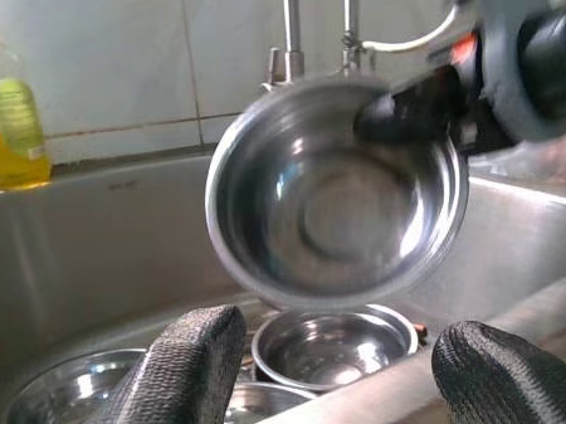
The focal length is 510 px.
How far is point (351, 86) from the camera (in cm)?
27.1
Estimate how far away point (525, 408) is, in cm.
7.0
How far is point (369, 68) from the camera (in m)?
0.60
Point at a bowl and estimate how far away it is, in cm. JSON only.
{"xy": [325, 219], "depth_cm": 29.2}
